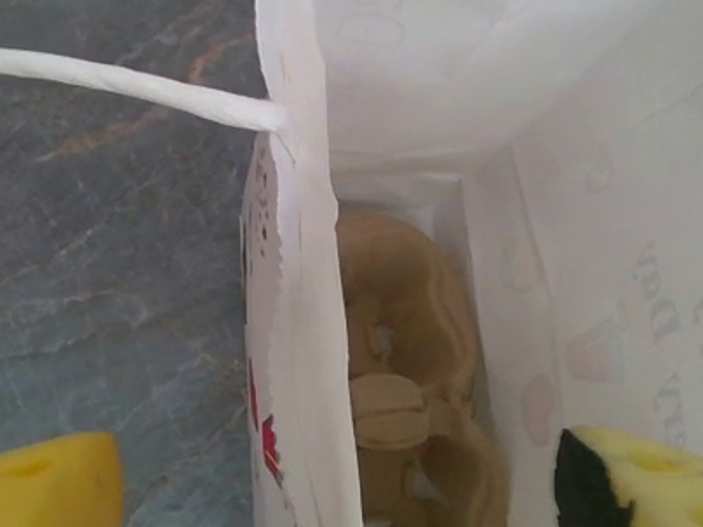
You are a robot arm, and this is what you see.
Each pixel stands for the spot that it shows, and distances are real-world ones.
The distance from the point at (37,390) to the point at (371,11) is 260 mm.
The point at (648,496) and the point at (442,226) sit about 287 mm from each other.
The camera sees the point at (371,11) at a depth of 171 mm.
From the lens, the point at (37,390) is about 334 mm away.
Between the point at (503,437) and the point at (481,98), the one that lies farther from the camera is the point at (503,437).
